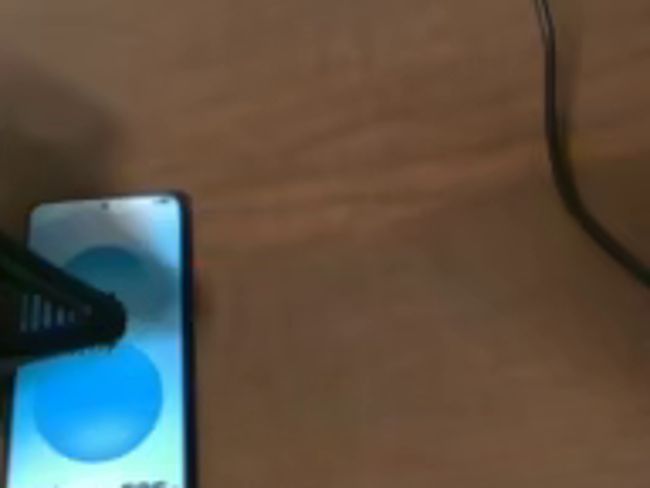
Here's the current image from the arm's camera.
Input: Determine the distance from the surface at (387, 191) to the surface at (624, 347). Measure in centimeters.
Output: Best guess: 12.1 centimeters.
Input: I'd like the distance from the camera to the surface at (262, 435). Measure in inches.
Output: The camera is 17.7 inches from the surface at (262, 435).
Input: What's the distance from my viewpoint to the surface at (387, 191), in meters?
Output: It's roughly 0.484 meters from the lens.
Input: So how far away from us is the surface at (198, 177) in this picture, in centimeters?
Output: The depth is 52.8 centimeters.
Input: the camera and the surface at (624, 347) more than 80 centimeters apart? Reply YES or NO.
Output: NO.
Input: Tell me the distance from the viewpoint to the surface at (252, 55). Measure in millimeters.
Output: Maybe 553 millimeters.
